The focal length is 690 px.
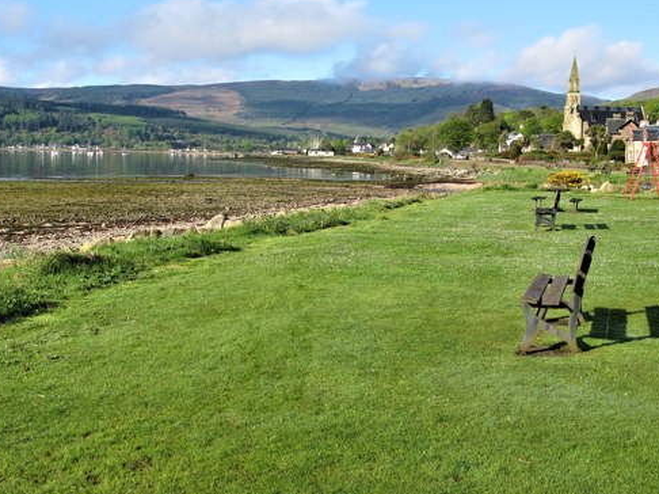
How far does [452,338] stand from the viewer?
10.1 metres

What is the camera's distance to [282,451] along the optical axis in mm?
6435

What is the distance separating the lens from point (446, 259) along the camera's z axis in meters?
16.8

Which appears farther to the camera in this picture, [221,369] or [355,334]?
[355,334]

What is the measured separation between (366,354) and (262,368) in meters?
1.44

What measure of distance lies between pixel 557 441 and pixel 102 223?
3346cm

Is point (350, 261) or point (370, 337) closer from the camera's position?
point (370, 337)

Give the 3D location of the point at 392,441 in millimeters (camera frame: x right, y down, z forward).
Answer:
(587, 1829, 6652)

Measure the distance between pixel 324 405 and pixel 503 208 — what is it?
26088mm

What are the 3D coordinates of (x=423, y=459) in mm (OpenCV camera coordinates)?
(833, 1888, 6321)

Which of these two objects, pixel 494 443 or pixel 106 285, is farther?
pixel 106 285

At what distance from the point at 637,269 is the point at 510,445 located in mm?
10185

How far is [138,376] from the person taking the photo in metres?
8.39

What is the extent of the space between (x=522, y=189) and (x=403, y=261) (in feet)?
117

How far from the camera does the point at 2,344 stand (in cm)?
979

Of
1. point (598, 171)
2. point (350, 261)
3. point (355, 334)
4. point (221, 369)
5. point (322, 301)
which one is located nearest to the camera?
point (221, 369)

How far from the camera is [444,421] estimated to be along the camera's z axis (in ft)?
23.4

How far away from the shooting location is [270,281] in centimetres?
1402

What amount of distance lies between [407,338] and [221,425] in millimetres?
3803

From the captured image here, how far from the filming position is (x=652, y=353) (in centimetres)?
937

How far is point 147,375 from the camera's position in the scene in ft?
27.7

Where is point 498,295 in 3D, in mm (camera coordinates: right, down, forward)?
(3071, 873, 12924)

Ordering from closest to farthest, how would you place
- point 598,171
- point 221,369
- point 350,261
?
point 221,369
point 350,261
point 598,171
